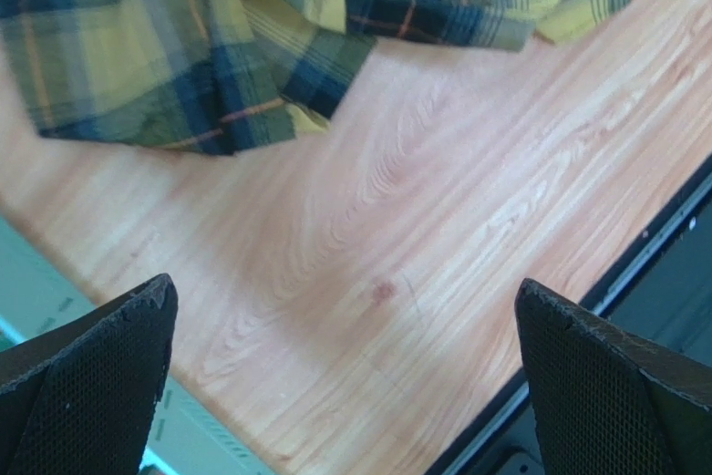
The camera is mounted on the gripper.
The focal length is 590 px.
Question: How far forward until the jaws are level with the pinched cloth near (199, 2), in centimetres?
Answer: about 21.0 cm

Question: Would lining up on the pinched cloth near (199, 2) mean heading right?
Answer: nope

